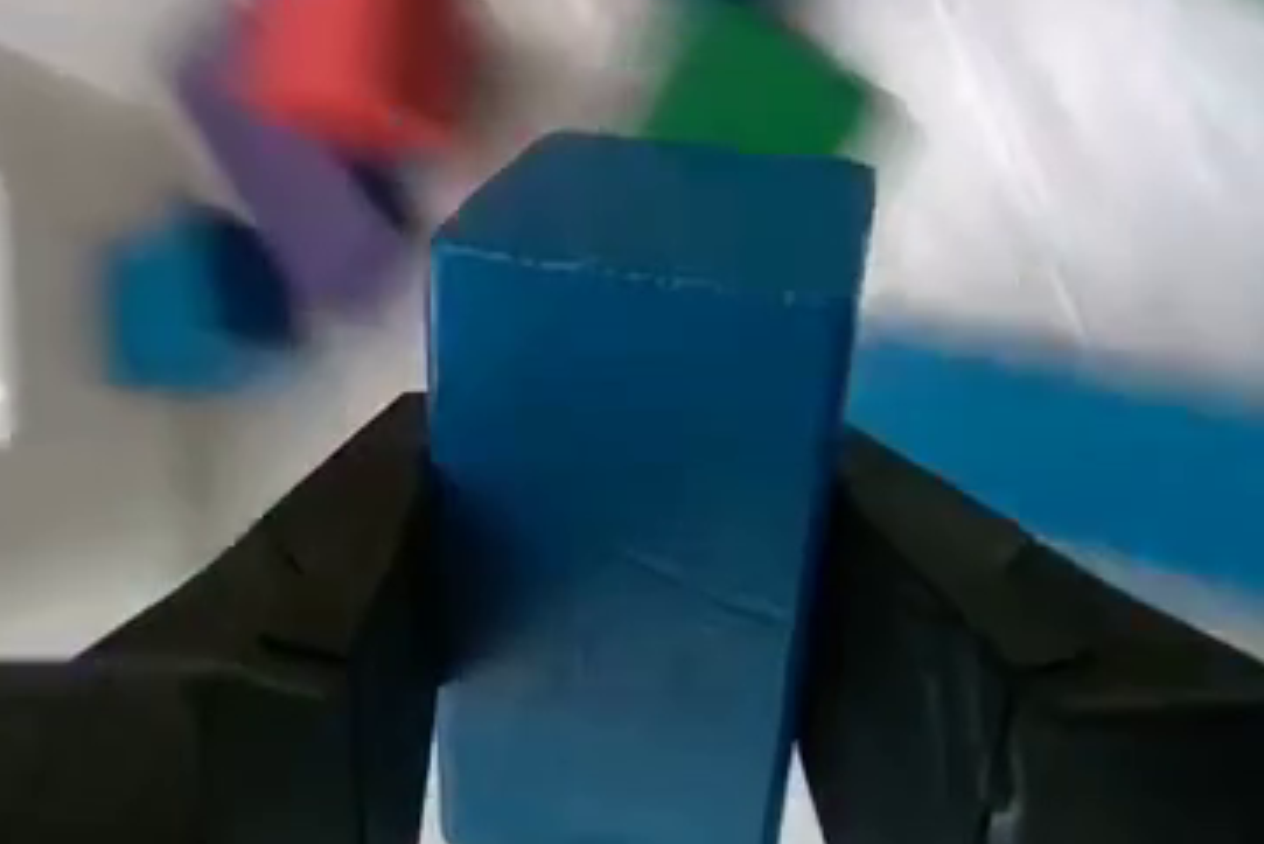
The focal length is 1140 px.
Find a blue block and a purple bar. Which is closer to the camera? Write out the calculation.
Blue block: at (649, 264), depth: about 7.7 cm
Purple bar: at (323, 204), depth: about 23.2 cm
Compare the depths: 7.7 < 23.2
Answer: blue block
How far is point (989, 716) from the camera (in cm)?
6.3
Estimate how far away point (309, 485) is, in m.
0.086
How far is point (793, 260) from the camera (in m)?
0.078
